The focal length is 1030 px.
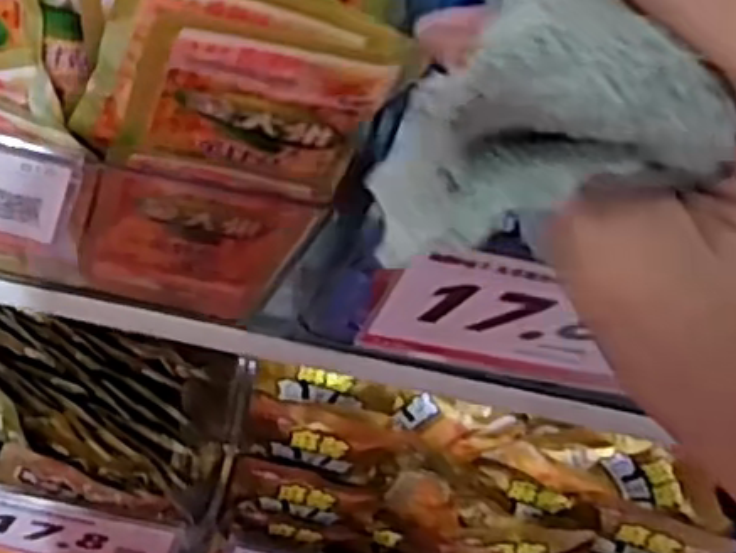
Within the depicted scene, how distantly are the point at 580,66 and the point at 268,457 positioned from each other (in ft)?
1.116

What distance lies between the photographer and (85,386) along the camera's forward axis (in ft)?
1.632

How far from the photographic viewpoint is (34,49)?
0.287m

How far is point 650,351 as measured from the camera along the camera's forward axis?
0.211 m

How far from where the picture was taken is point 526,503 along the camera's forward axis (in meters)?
0.529

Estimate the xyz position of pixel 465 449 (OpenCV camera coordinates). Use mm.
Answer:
(40, 84, 529)

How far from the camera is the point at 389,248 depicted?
0.180 meters

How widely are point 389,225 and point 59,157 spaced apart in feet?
0.504

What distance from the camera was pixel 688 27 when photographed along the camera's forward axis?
19.4 cm

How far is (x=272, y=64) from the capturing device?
26.0cm

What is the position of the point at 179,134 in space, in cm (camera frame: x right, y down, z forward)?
(-5.5, -4.1, 29.3)

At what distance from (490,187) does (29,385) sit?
13.71 inches

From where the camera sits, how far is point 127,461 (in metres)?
0.469

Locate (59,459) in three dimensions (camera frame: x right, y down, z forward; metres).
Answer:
(-0.141, 0.084, 0.452)

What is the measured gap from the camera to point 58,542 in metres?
0.492
